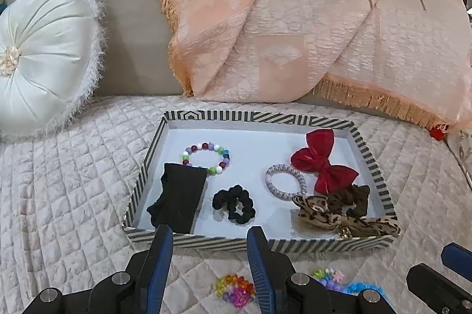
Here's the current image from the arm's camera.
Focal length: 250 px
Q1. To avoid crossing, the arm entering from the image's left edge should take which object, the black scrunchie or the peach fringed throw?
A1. the black scrunchie

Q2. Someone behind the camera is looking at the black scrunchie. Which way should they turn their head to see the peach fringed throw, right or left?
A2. right

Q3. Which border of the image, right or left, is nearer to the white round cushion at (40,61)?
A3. left

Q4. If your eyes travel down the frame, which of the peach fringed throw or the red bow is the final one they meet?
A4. the red bow

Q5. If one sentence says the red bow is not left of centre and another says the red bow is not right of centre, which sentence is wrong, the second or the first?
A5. the second

